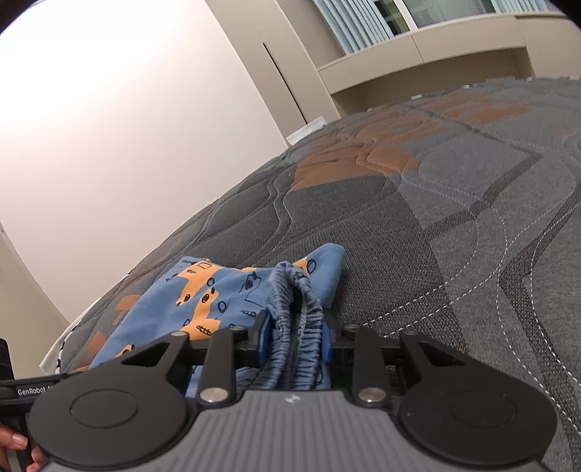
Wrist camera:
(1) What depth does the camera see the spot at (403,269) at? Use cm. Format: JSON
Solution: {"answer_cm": 19.1}
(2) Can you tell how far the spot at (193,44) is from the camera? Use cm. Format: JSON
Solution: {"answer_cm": 142.0}
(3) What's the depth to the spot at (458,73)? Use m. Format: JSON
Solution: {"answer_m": 1.277}
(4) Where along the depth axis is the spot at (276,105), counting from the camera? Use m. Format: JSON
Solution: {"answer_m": 1.870}
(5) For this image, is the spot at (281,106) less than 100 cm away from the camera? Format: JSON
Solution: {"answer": false}
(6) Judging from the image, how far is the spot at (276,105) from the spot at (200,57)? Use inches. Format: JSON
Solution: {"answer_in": 28.0}
